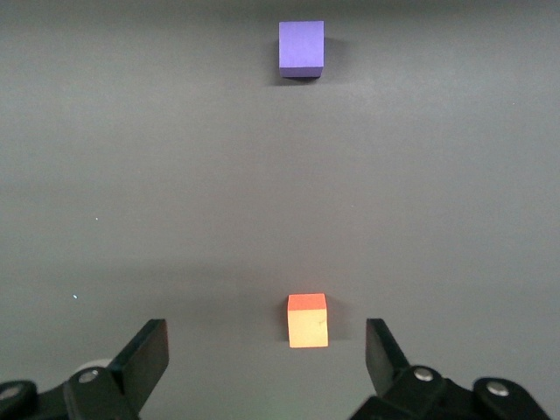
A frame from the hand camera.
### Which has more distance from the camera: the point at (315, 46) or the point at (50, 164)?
That's the point at (50, 164).

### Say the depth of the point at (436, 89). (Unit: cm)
That's 51.5 centimetres.

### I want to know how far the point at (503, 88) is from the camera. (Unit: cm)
Maybe 51.0 centimetres.

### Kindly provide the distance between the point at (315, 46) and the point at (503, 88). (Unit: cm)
Straight line: 29.7 centimetres.

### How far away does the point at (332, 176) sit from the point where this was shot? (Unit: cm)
Around 54.2 centimetres.

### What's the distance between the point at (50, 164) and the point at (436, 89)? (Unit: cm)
63.4 centimetres

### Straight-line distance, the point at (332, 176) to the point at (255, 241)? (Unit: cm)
roughly 16.7 centimetres

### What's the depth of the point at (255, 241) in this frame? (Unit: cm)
Close to 56.4 centimetres.

